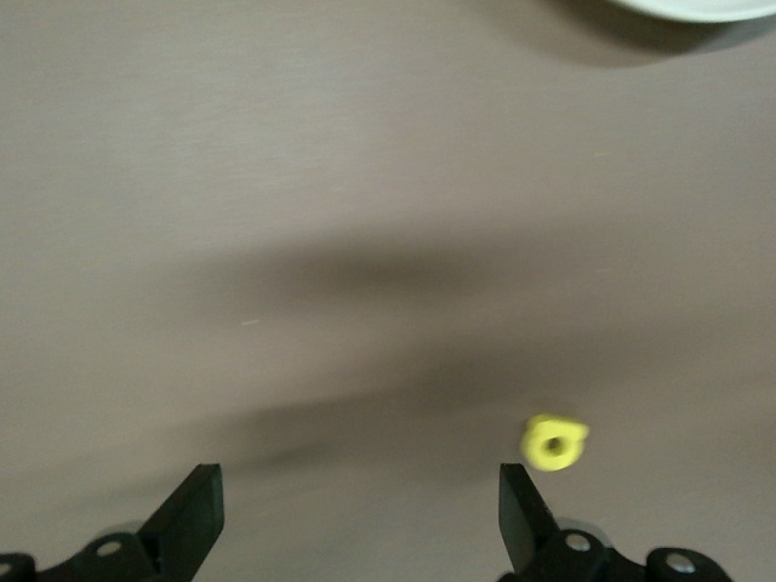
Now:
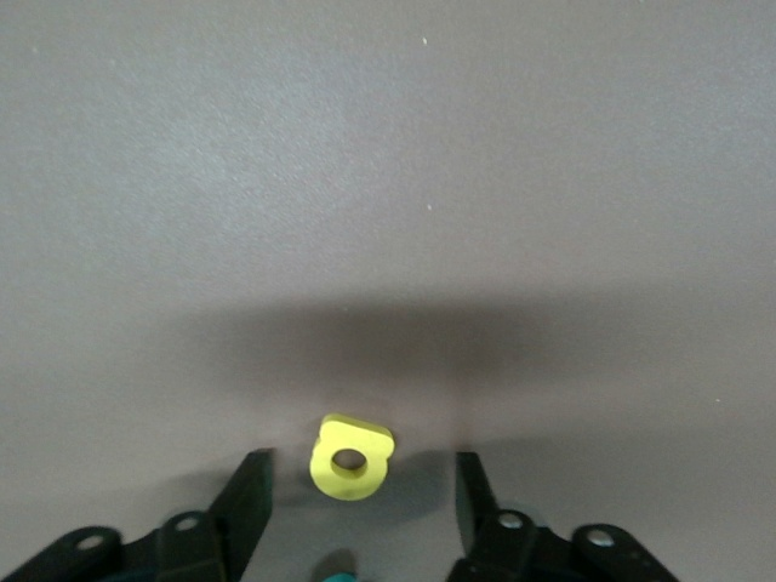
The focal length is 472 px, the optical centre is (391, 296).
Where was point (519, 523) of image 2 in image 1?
on the gripper
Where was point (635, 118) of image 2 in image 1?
[746, 190]
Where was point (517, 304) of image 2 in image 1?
[662, 327]
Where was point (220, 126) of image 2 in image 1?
[466, 226]
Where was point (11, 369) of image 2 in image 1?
[328, 408]
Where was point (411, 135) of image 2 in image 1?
[595, 219]
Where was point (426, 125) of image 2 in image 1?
[605, 211]
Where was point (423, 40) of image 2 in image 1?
[604, 151]
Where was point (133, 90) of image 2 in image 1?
[406, 206]
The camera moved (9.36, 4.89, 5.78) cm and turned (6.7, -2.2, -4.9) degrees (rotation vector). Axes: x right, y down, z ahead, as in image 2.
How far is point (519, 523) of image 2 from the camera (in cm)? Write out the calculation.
In image 1: it moves with the camera, so can't triangulate
Depth ≈ 11.1 cm
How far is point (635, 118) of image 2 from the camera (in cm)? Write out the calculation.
In image 1: (746, 190)
Lens distortion: small
With the camera's turn undone = (746, 190) rotated by (-6.7, 2.2, 4.9) degrees = (775, 276)
Disparity in y = 276 − 118 = 158 px
Pixels from centre = 276 − 296 = -20 px
Depth = (focal length × move down − pixels from centre × move ahead) / disparity = (472 × 4.89 − (-20) × 5.78) / 158 = (2308.08 − (-115.6)) / 158 = 2423.68 / 158 = 15.3 cm
